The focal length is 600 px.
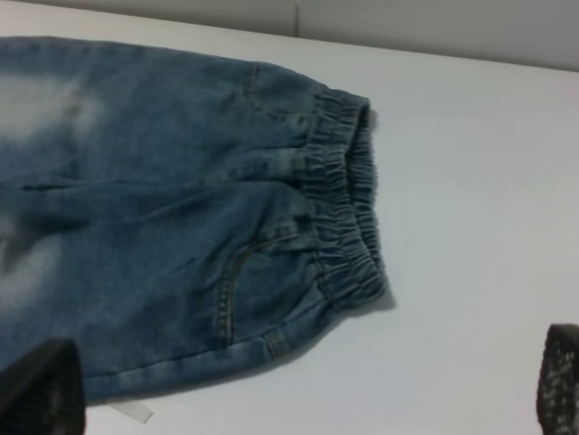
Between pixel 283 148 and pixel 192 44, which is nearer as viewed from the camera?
pixel 283 148

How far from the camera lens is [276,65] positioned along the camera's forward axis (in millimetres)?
612

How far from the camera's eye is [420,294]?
1.479 ft

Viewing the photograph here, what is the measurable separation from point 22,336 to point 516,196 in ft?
1.333

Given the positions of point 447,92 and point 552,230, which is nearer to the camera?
point 552,230

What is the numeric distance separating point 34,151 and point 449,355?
377 millimetres

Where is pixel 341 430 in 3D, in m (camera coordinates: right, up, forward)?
(0.033, -0.134, 0.379)

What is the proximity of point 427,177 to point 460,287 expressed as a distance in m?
0.119

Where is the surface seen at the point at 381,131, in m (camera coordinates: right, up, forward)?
(0.088, 0.082, 0.575)

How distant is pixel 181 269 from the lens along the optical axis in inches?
16.82

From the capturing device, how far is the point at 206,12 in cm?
68.3

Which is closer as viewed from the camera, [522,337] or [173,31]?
[522,337]

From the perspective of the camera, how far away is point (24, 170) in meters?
0.507

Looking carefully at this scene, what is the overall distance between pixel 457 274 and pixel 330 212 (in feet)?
0.359

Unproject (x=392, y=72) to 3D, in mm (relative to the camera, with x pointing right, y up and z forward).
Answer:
(110, 154, 642)

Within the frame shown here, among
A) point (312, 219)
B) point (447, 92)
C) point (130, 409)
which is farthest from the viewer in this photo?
point (447, 92)

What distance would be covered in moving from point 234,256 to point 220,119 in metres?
0.173

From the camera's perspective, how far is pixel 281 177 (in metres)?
0.490

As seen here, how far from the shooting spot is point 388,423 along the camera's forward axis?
1.257 feet

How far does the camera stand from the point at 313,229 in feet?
1.522

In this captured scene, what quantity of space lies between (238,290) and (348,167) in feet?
0.522

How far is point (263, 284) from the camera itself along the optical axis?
428mm

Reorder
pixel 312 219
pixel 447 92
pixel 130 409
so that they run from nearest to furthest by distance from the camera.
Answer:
1. pixel 130 409
2. pixel 312 219
3. pixel 447 92
